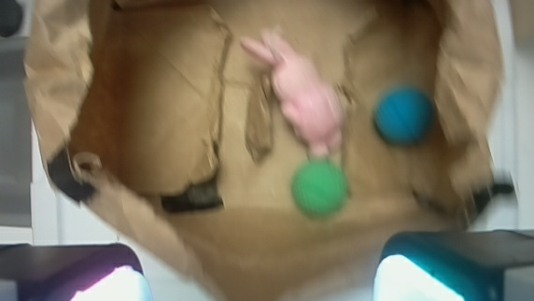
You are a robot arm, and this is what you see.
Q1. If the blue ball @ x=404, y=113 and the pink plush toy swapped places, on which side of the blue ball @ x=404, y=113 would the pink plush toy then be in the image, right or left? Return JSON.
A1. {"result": "right"}

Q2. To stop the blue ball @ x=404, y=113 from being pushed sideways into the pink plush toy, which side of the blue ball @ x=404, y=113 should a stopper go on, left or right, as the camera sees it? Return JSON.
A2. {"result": "left"}

